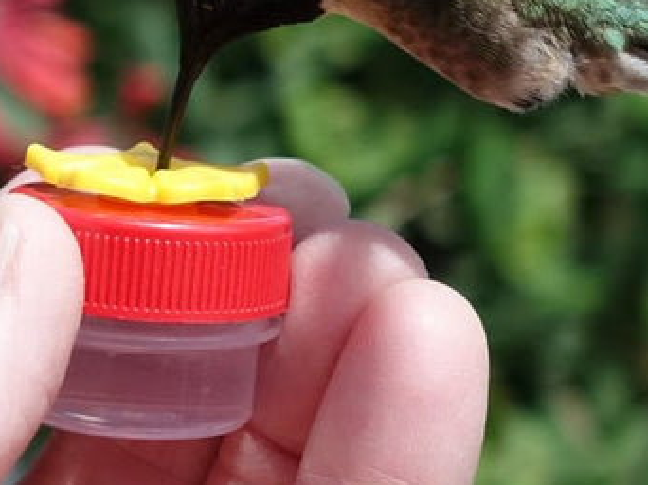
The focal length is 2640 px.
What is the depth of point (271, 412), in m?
0.300
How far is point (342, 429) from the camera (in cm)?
28.5
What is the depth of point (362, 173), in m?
0.377
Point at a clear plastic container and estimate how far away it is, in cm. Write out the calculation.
Position in the image: (169, 313)
Edge pixels: (127, 436), (207, 203)
Size in the image = √((207 - 127)² + (436 - 203)²) = 246 px
True size ≈ 2.5 cm
Distance = focal length × true size / size in the image = 2640 × 2.5 / 246 = 26.8 cm
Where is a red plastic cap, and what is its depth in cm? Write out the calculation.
Position in the image: (177, 256)
Edge pixels: (16, 192), (288, 273)
Size in the image = √((288 - 16)² + (273 - 192)²) = 284 px
True size ≈ 2.8 cm
Distance = focal length × true size / size in the image = 2640 × 2.8 / 284 = 26.0 cm
